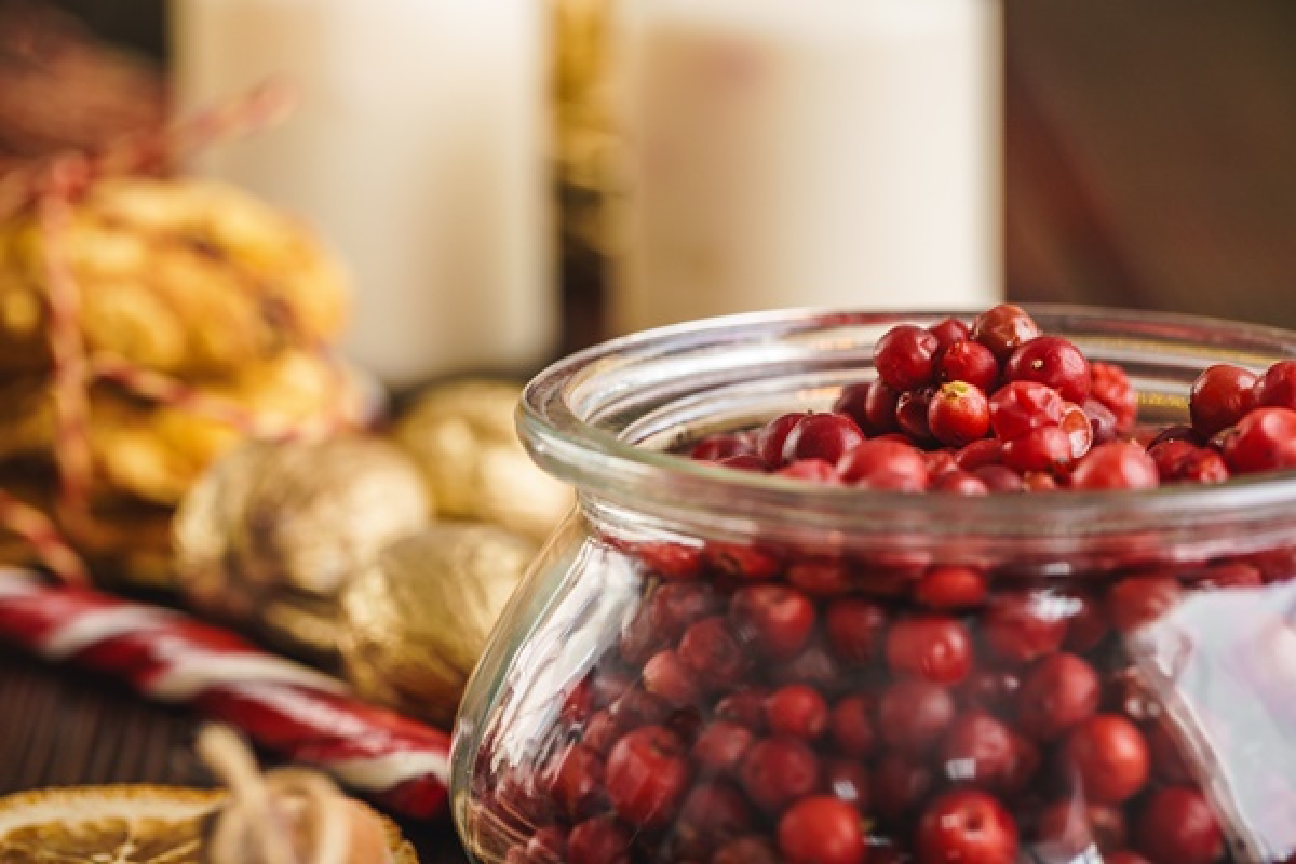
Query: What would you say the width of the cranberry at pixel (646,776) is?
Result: Roughly 9 mm.
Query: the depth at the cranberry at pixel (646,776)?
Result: About 295 mm.
